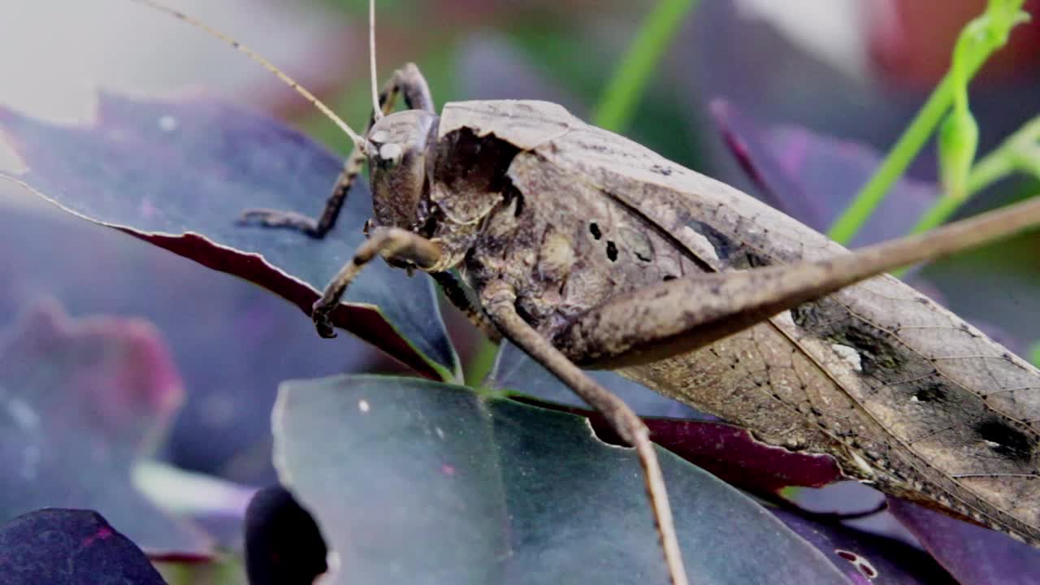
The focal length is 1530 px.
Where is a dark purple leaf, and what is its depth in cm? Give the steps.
Location: (504, 492)
Endpoints: (275, 443), (845, 580)
Apparent size = √((845 − 275)² + (580 − 443)²) = 586 px
True size ≈ 3.1 cm
Depth = focal length × true size ÷ apparent size = 1530 × 3.1 ÷ 586 = 8.1 cm
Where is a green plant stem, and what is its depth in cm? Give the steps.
Location: (895, 160)
Endpoints: (838, 241), (977, 60)
Apparent size = √((977 − 838)² + (241 − 60)²) = 228 px
True size ≈ 1.6 cm
Depth = focal length × true size ÷ apparent size = 1530 × 1.6 ÷ 228 = 10.7 cm
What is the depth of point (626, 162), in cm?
10.1
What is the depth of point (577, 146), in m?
0.102
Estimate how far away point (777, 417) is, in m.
0.100
